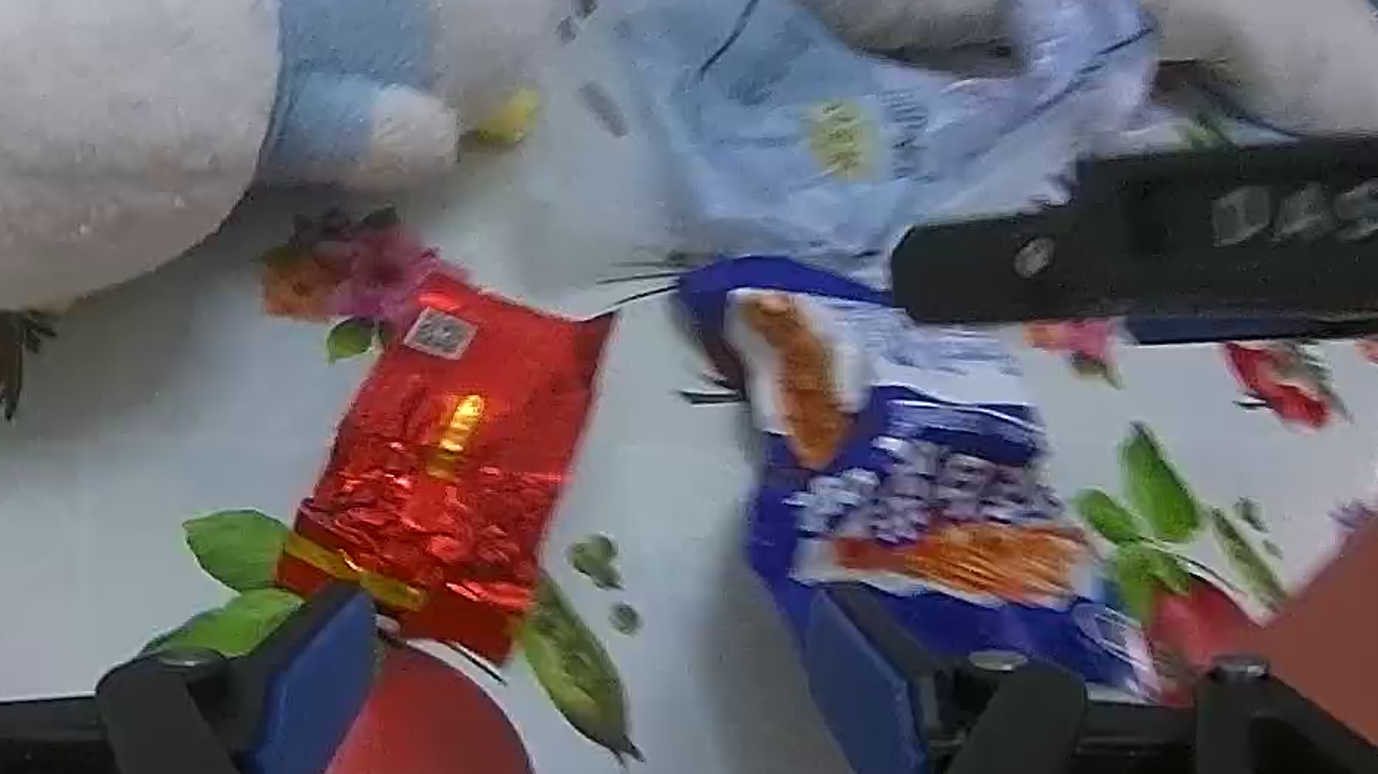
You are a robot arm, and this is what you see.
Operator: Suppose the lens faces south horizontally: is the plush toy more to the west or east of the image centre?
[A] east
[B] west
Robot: [A] east
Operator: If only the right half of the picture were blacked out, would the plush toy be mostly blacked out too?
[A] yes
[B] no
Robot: [B] no
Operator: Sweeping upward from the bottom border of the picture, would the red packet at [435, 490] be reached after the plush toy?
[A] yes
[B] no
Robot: [B] no
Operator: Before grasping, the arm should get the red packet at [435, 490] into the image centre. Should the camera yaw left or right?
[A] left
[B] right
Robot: [A] left
